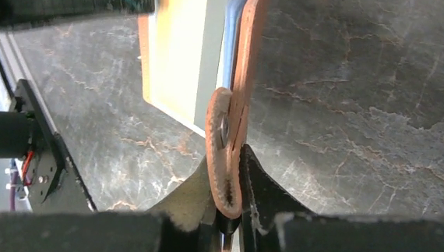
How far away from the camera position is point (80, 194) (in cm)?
38.4

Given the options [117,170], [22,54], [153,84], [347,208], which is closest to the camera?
[347,208]

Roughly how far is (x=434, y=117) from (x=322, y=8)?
8.8 cm

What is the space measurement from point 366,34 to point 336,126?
0.172ft

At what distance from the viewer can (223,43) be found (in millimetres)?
152

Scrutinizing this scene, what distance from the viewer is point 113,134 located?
345mm

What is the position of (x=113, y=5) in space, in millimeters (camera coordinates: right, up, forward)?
(-56, 63, 175)

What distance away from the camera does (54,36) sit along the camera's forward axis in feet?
1.52

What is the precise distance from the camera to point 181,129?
0.28m

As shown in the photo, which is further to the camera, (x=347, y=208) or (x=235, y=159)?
(x=347, y=208)

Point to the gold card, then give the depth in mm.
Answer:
(175,41), 183 mm

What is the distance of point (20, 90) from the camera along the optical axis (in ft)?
1.67

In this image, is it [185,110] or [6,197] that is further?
[6,197]

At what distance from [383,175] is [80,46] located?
368 mm

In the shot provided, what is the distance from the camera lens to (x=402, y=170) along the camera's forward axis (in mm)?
164

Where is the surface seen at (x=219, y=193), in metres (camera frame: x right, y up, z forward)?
(-0.001, -0.017, 0.089)

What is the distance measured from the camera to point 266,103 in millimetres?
220

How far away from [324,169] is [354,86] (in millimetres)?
49
